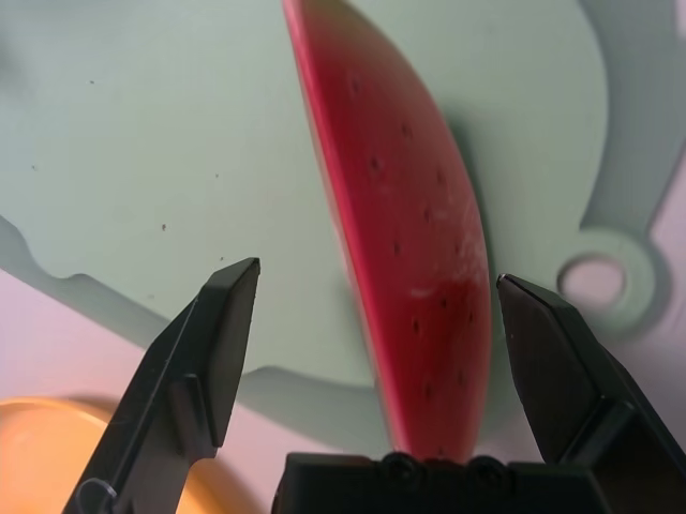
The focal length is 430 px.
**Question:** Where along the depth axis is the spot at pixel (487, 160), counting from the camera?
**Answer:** 140mm

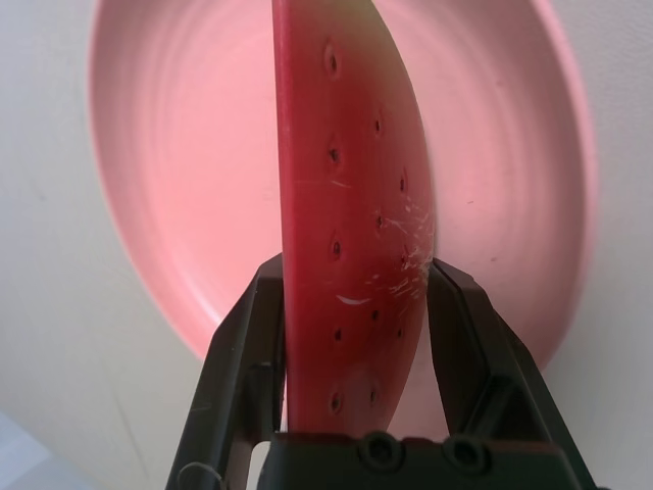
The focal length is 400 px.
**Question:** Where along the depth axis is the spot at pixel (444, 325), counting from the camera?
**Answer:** 105mm

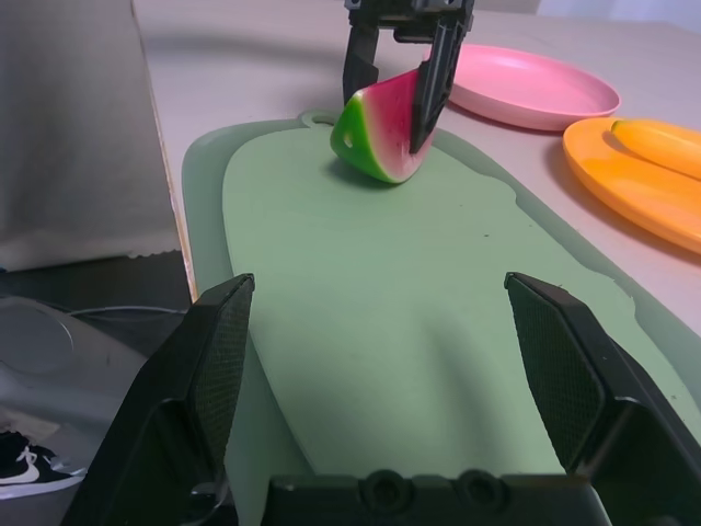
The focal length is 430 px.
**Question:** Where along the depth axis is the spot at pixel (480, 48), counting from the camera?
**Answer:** 511mm

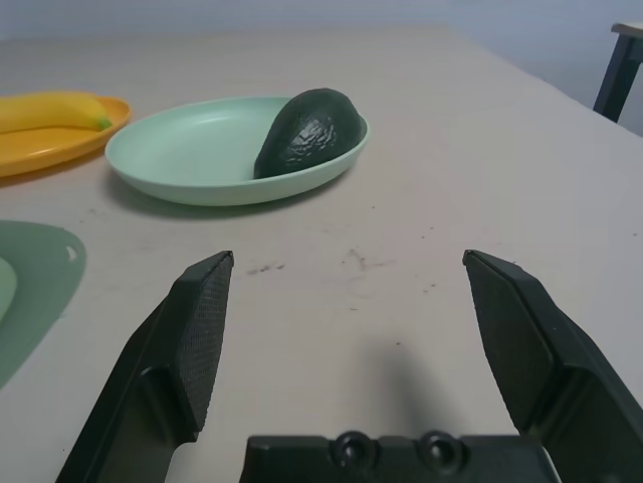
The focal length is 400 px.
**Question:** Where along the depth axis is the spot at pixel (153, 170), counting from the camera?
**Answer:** 289mm

